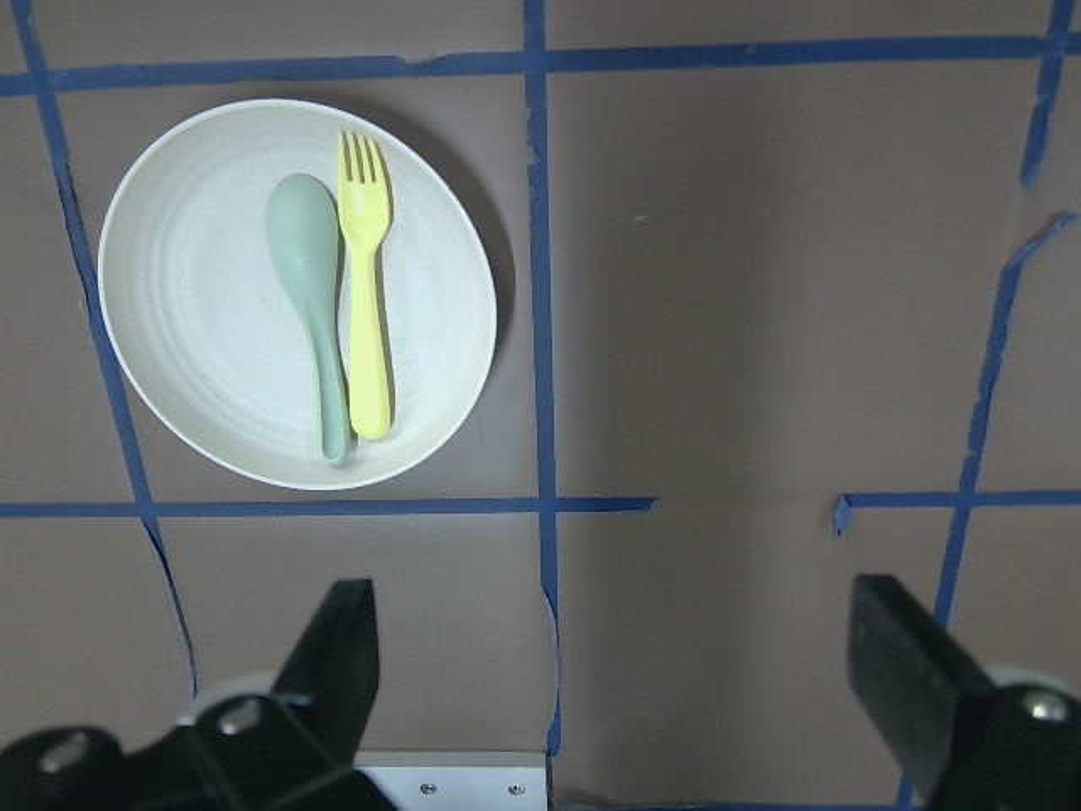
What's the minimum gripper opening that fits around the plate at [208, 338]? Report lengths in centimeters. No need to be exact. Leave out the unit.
20
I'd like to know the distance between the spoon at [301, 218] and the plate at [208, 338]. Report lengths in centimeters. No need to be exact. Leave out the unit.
9
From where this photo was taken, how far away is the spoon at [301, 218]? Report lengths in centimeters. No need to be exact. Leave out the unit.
39
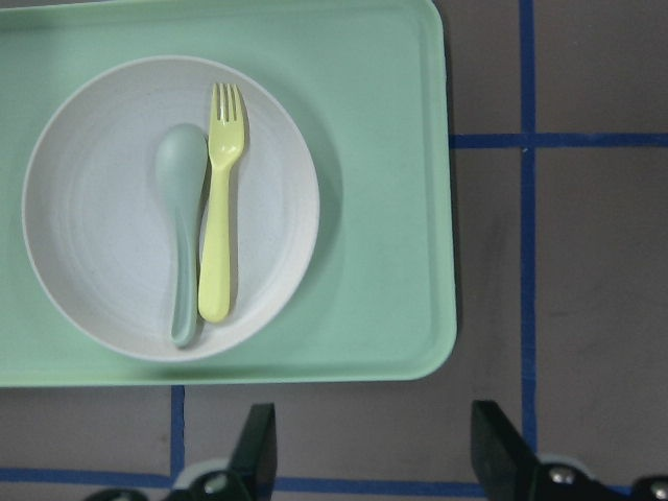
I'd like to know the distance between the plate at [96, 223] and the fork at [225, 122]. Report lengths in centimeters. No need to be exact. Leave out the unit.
12
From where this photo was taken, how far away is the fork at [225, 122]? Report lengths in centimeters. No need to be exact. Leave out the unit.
33
